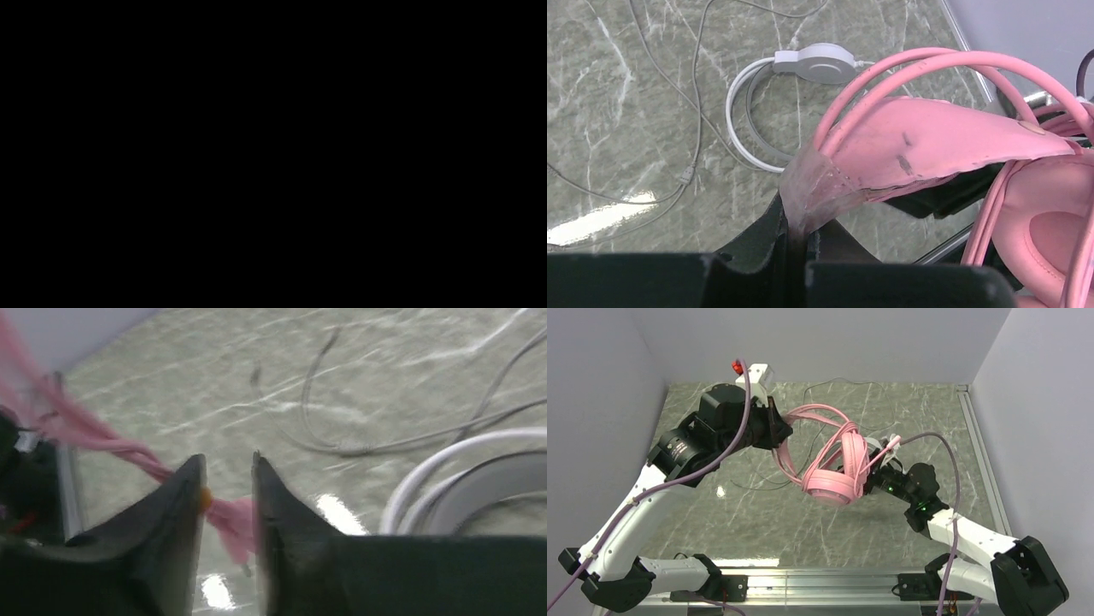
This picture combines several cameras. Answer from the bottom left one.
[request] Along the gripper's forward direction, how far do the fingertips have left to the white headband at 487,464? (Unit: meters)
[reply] 0.075 m
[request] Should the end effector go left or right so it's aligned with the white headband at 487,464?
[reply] right
